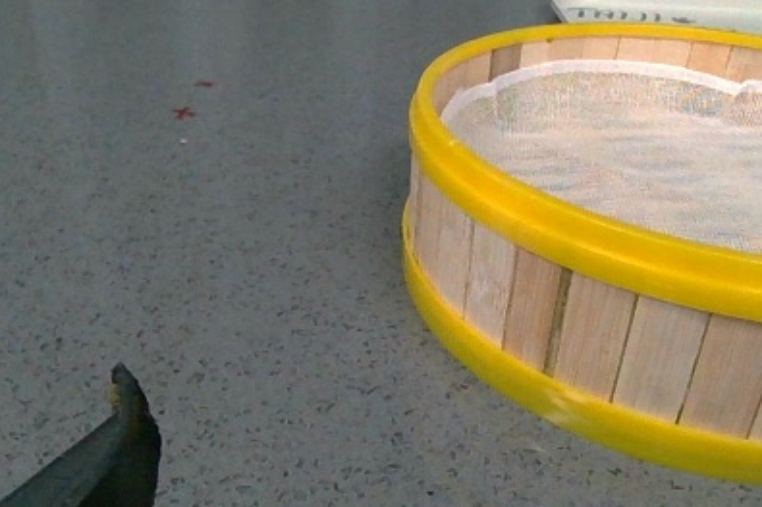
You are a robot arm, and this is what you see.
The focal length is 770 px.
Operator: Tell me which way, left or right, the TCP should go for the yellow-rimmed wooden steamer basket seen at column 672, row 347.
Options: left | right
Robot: right
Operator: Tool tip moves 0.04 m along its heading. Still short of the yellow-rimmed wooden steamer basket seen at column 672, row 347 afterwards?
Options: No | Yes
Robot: Yes
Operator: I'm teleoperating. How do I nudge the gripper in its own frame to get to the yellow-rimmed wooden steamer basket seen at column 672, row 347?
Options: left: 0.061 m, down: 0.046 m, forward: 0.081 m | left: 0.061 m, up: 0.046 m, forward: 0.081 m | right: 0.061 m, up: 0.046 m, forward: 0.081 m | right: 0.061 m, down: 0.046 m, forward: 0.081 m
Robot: right: 0.061 m, down: 0.046 m, forward: 0.081 m
